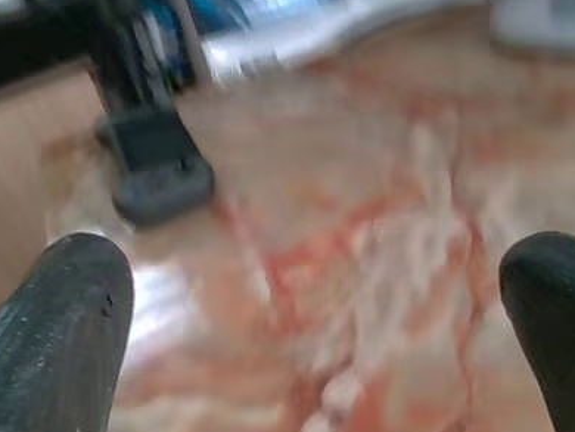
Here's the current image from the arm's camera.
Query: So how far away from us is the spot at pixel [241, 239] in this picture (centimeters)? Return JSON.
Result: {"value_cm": 49.1}
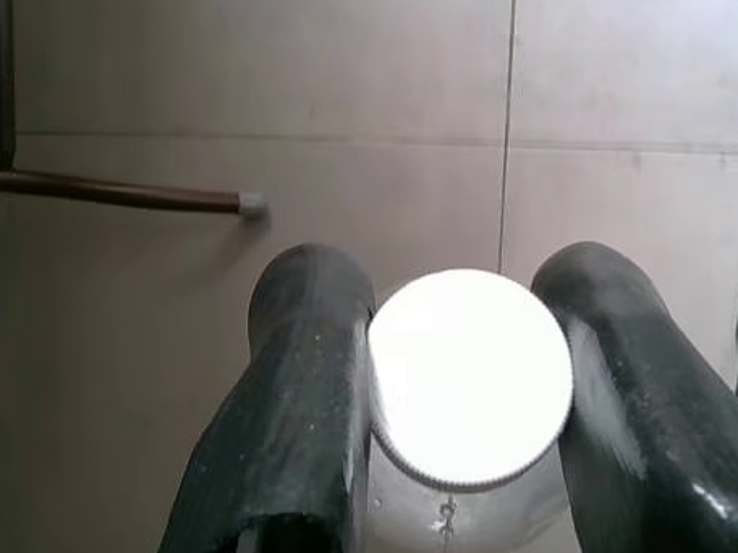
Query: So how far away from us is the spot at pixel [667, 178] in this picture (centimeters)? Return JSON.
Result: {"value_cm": 57.7}
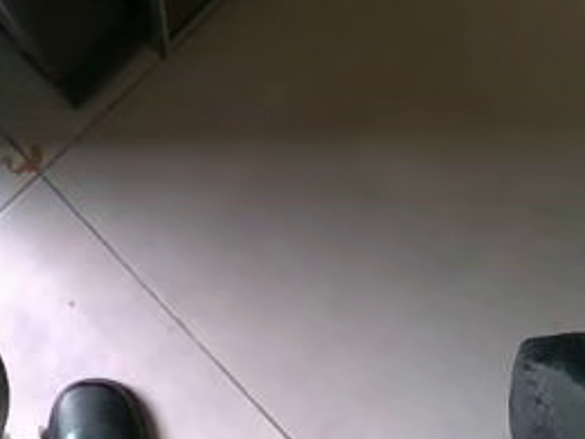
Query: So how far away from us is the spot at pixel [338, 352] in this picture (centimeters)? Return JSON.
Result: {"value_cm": 66.4}
